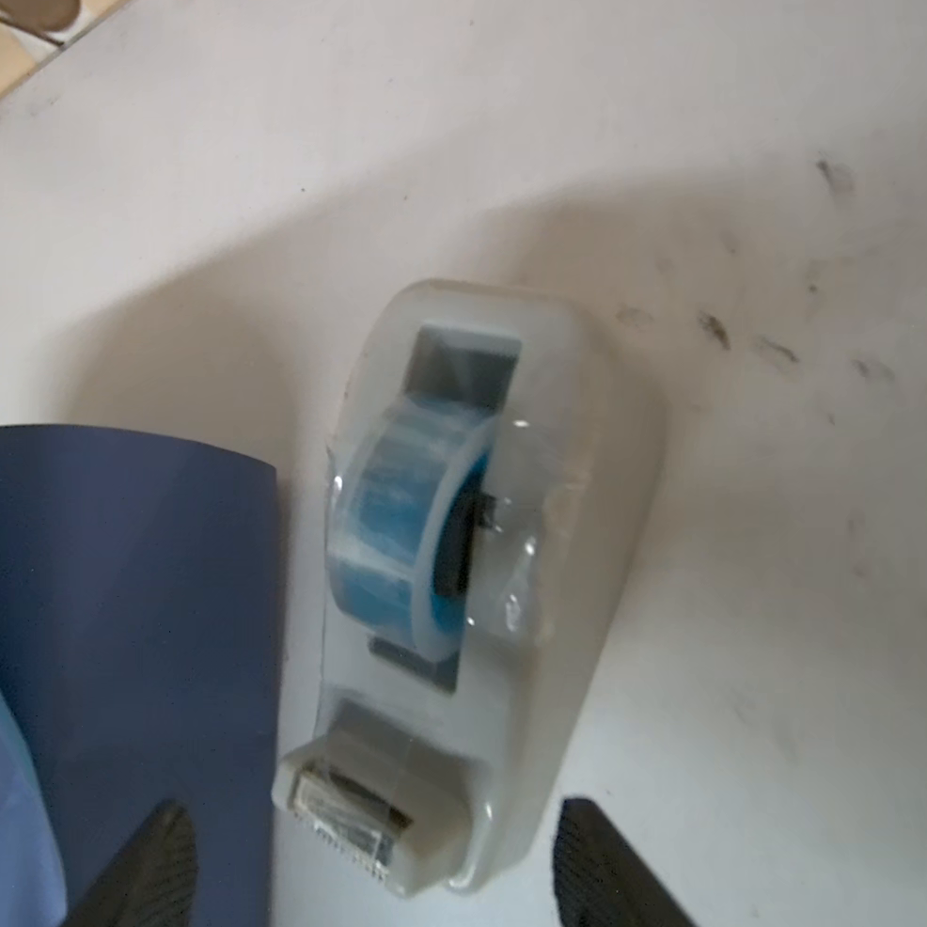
| offset to the tape dispenser @ (467, 599), gripper frame (cm; count left and down and forward as positive) | (-1.9, -1.4, +3.5) |
